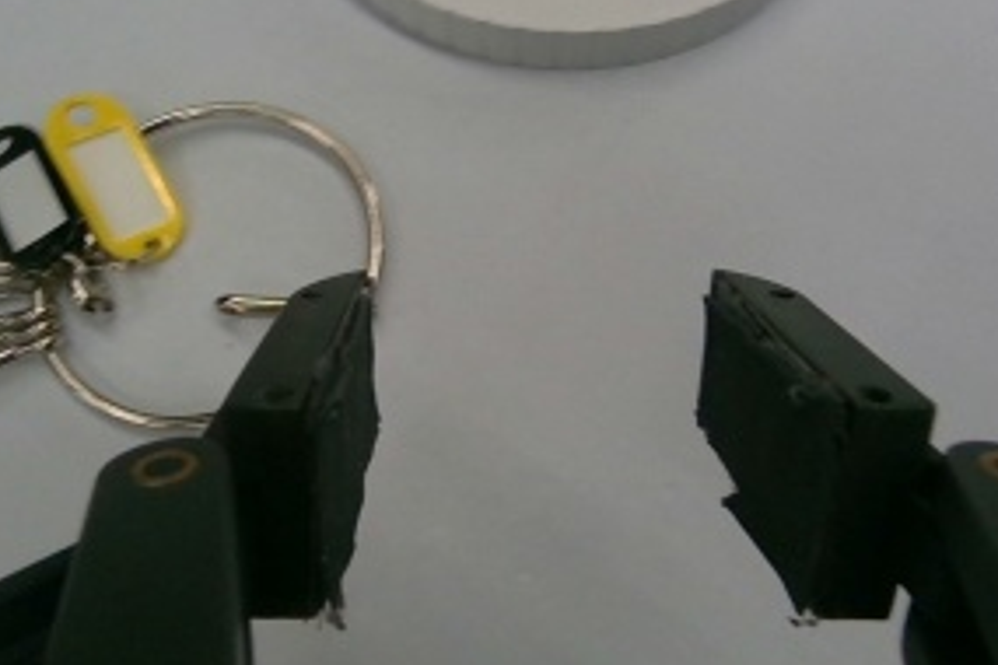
Grasp planning: width of the yellow tag @ [96, 148]? Measure in m.
0.021 meters
Find the depth of the yellow tag @ [96, 148]. Measure in m.
0.195 meters
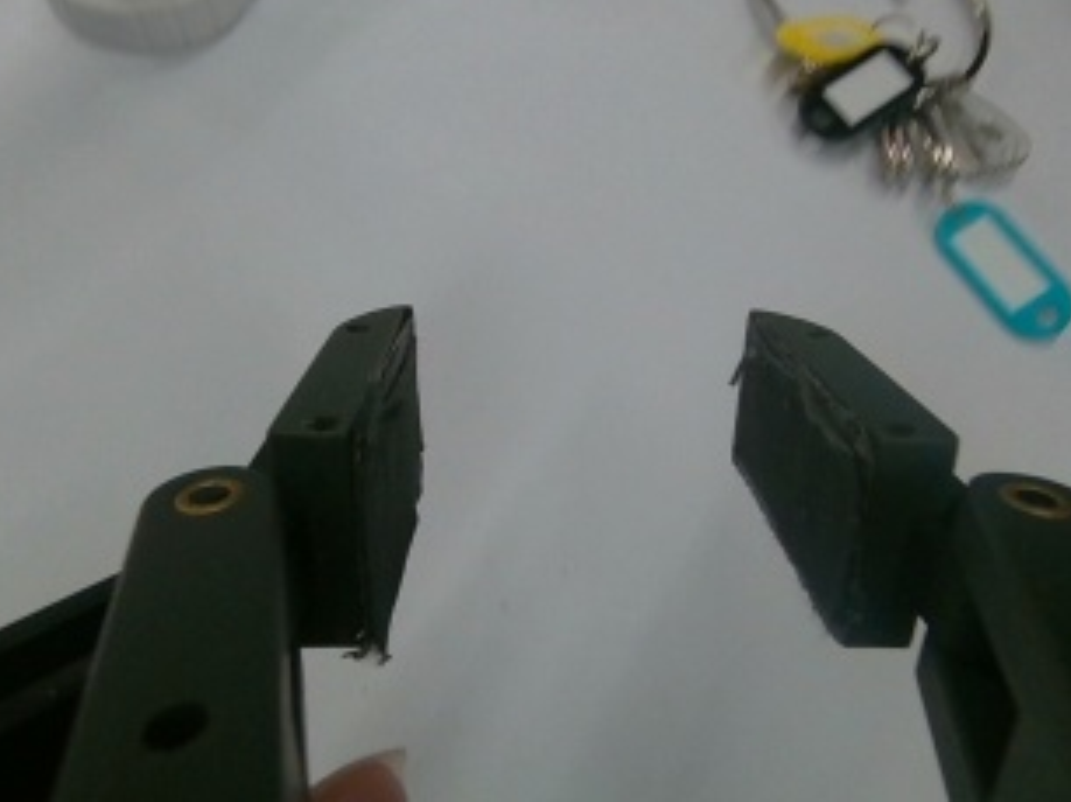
Find the depth of the teal tag @ [992, 253]. Measure in m.
0.228 meters
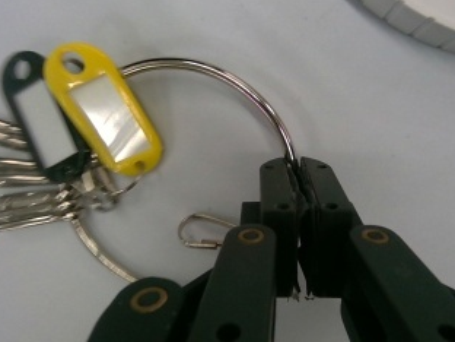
Find the depth of the small clip @ [207, 243]. Measure in m.
0.121 meters
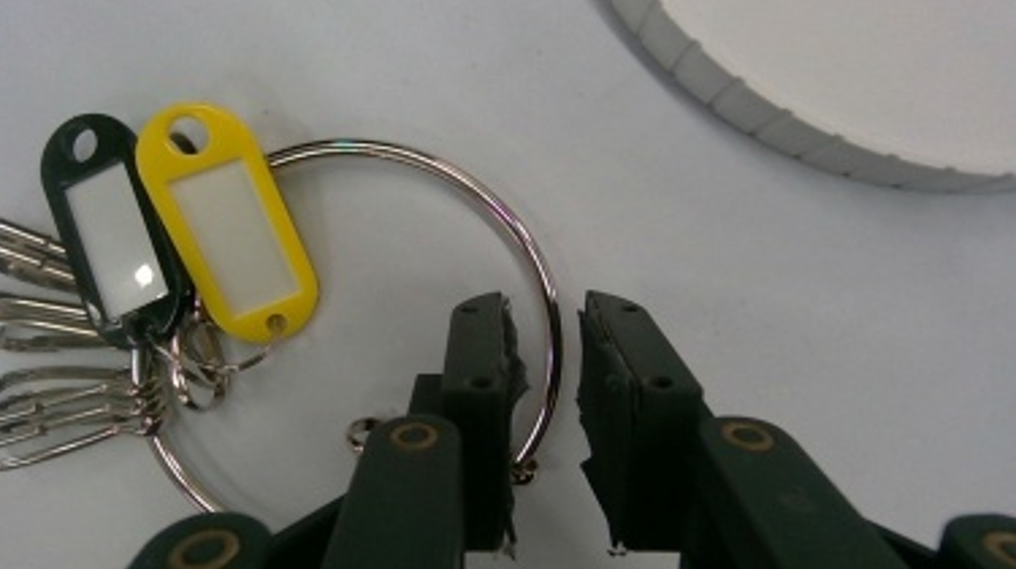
Find the depth of the yellow tag @ [209, 188]. Measure in m.
0.112 meters
